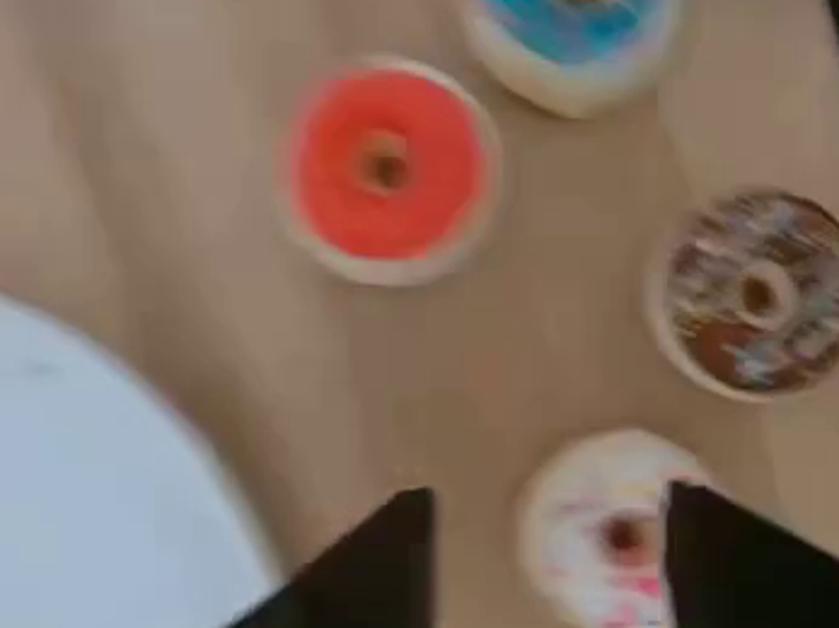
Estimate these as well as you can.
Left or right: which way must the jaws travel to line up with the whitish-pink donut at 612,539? right
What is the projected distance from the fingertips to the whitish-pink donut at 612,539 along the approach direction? approximately 63 mm
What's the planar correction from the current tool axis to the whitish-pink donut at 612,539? right 23 mm; down 45 mm
